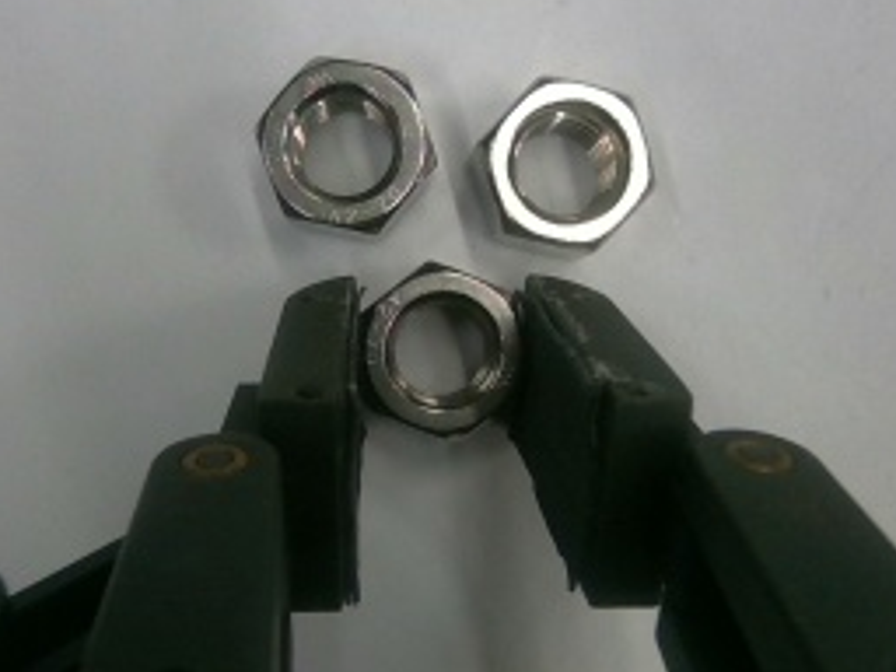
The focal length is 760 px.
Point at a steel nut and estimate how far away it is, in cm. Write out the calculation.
Location: (453, 411)
Opposite edges: (410, 424), (468, 278)
Size in pixels = √((468 - 410)² + (424 - 278)²) = 157 px
Real size ≈ 1.8 cm
Distance from the camera = focal length · real size / size in pixels = 760 · 1.8 / 157 = 8.7 cm
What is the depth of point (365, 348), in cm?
9.0
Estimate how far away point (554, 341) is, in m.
0.083
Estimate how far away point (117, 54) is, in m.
0.106
